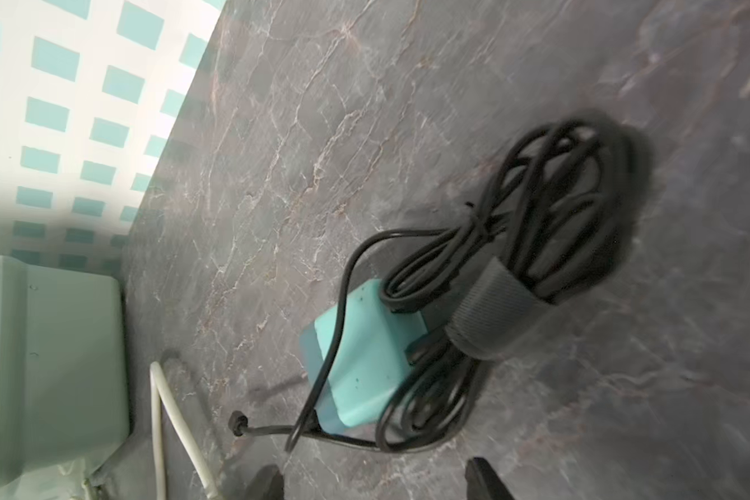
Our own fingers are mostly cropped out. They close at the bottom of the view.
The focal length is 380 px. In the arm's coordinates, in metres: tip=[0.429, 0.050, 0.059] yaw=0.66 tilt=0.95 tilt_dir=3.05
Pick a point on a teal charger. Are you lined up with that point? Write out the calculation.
Teal charger: pixel (359, 360)
Where the gripper would land if lowered vertically: (474, 455)
Gap right in the image ~ -0.027 m
Gap up in the image ~ 0.030 m
Image right, in the arm's axes = (cos(yaw), sin(yaw)) = (cos(0.66), sin(0.66)) = (0.790, 0.613)
Image up, in the arm's axes = (-sin(yaw), cos(yaw)) = (-0.613, 0.790)
Move = gap right * image right + gap up * image up = -0.027 * (0.790, 0.613) + 0.030 * (-0.613, 0.790) = (-0.040, 0.007) m
New position = tip + move = (0.429, 0.050) + (-0.040, 0.007) = (0.389, 0.057) m
Length of the move = sqrt((-0.040)**2 + 0.007**2) = 0.041 m
Lined up (within 0.02 m)? 0.041 >= 0.02, so no
